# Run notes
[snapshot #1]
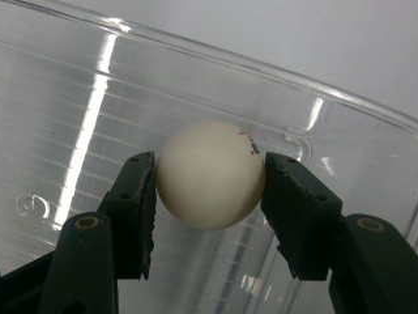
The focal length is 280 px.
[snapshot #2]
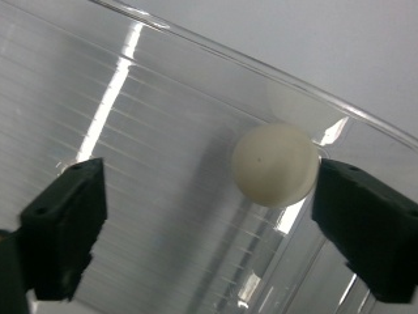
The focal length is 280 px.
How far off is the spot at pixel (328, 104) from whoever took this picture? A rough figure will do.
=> 169 millimetres
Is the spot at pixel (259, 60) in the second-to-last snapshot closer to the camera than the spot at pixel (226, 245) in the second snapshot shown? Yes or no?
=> Yes
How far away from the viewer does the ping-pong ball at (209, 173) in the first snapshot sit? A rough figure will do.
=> 79 millimetres
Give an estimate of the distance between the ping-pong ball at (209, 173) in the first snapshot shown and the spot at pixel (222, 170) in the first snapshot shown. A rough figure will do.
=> 4 millimetres
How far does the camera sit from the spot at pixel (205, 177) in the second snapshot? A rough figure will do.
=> 170 millimetres
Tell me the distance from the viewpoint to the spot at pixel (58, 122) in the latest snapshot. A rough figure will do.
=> 167 millimetres
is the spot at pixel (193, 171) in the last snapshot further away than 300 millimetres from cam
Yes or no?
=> No
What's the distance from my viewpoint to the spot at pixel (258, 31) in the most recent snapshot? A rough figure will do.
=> 165 millimetres
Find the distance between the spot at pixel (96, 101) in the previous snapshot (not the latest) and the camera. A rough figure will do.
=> 145 millimetres
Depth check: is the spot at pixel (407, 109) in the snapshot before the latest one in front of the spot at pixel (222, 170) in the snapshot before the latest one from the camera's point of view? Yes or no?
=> No
